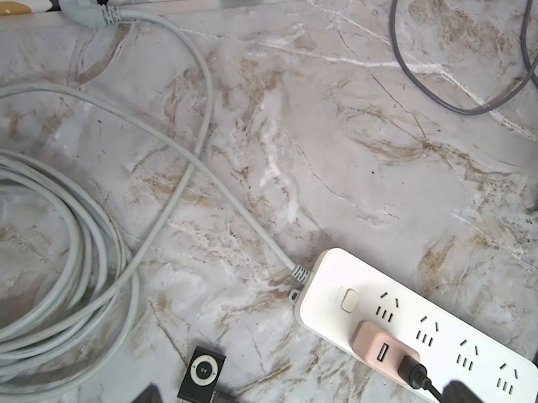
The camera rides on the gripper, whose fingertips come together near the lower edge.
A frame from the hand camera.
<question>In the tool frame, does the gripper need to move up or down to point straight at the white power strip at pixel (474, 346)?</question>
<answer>down</answer>
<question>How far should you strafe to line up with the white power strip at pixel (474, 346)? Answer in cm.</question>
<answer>15.9 right</answer>
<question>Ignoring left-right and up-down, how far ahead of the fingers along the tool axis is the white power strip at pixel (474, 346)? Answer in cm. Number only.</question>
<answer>15.9</answer>
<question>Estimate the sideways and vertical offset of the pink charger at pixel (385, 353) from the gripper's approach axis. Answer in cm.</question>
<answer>6.2 right / 11.0 down</answer>
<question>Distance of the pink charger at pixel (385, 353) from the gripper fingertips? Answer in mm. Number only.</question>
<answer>170</answer>
